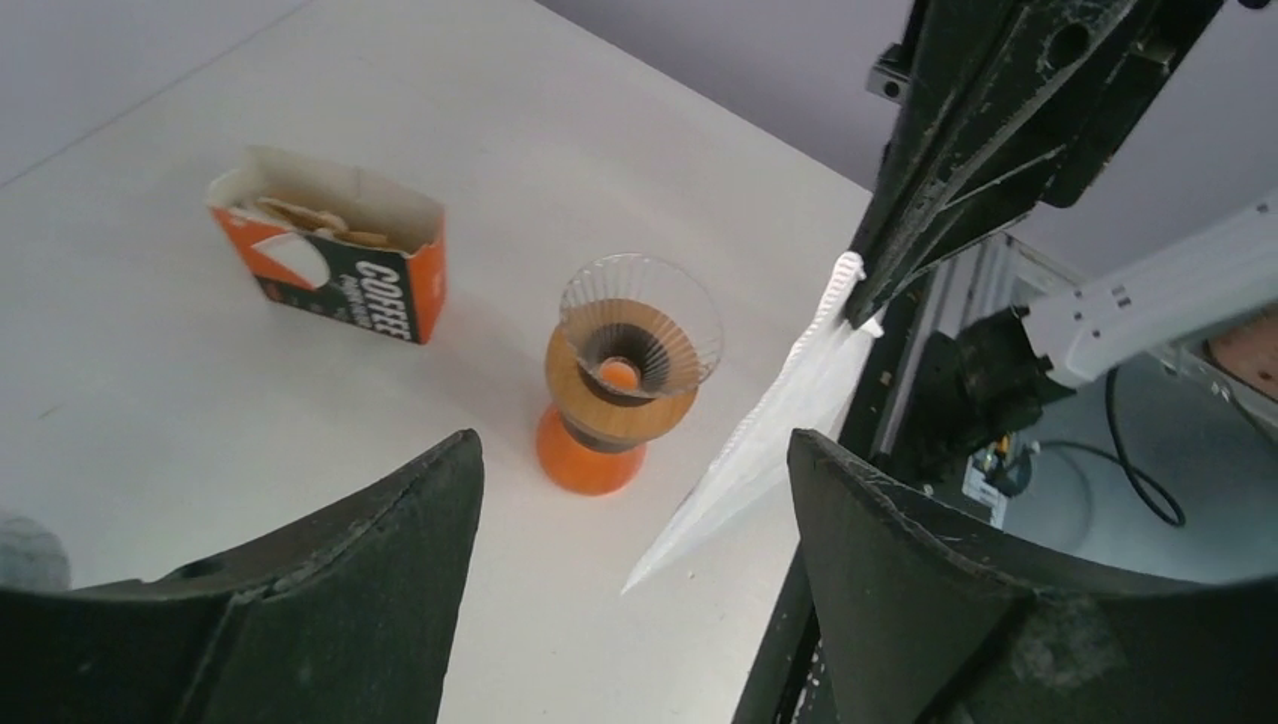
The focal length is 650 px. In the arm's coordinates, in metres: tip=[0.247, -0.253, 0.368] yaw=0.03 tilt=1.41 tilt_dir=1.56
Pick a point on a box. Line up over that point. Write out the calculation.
Box: pixel (335, 233)
Spot straight below the gripper: (524, 640)
Error right in the picture ≈ -0.156 m
Error up in the picture ≈ 0.236 m
Picture right, in the arm's axes = (cos(yaw), sin(yaw)) = (cos(0.03), sin(0.03)) = (1.000, 0.030)
Picture up, in the arm's axes = (-sin(yaw), cos(yaw)) = (-0.030, 1.000)
Move = error right × picture right + error up × picture up = -0.156 × (1.000, 0.030) + 0.236 × (-0.030, 1.000) = (-0.163, 0.231) m
Target = tip + move = (0.247, -0.253) + (-0.163, 0.231) = (0.084, -0.022) m
Length of the move = √((-0.163)² + 0.231²) = 0.283 m
Already lined up (within 0.02 m)? 0.283 ≥ 0.02, so no
